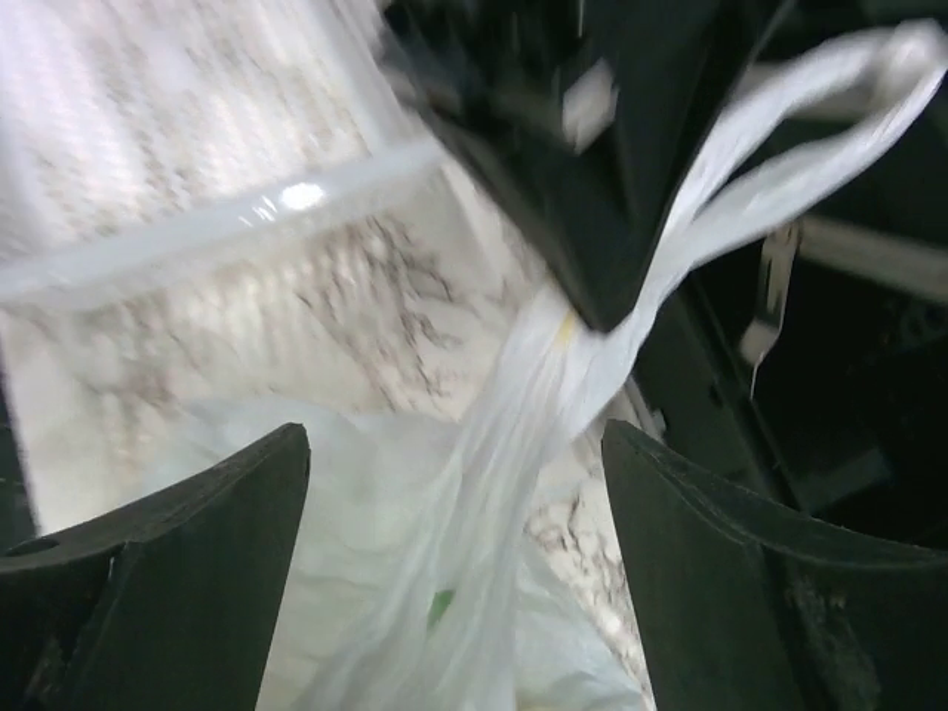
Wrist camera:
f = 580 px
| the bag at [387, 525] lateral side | Left |
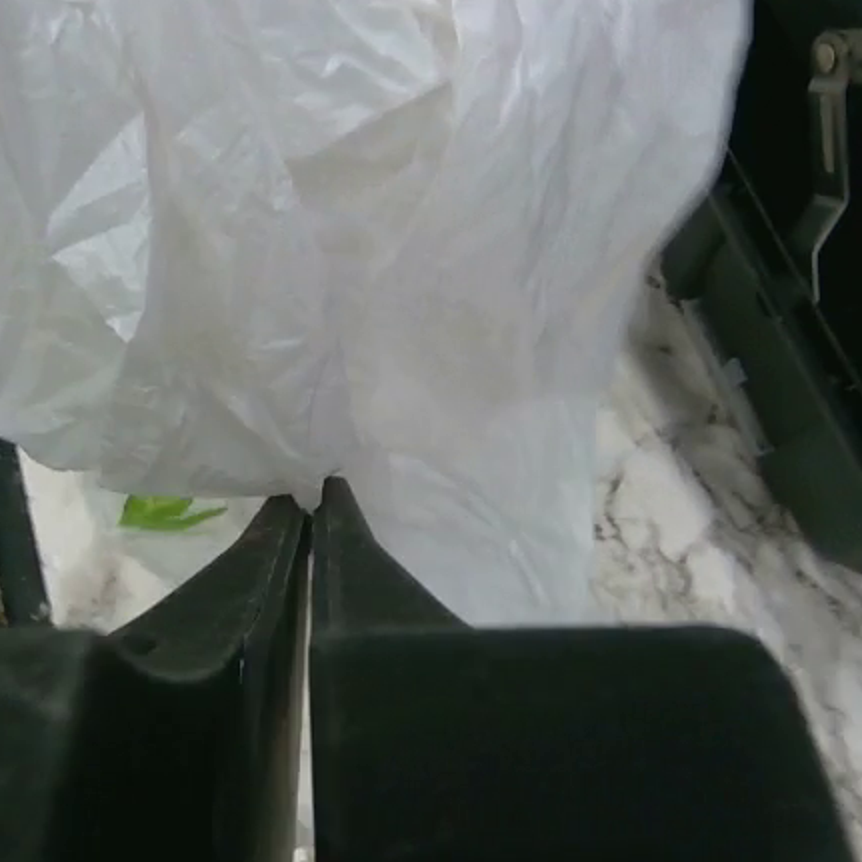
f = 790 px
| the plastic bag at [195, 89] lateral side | Left |
